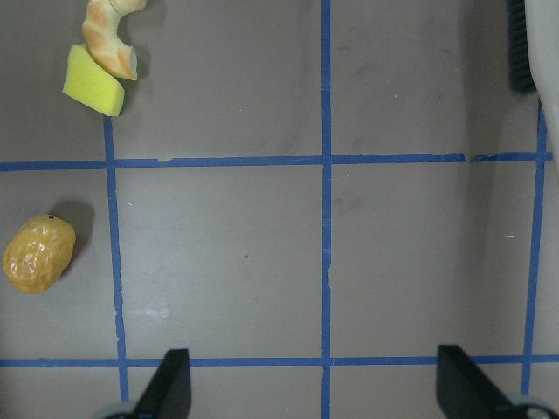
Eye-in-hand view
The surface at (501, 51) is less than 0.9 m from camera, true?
yes
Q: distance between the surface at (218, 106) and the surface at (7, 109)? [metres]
0.239
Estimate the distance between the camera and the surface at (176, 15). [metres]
0.436
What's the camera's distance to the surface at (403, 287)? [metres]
0.470
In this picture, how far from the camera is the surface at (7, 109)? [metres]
0.451
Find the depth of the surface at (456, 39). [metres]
0.434
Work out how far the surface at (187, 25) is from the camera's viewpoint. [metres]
0.437
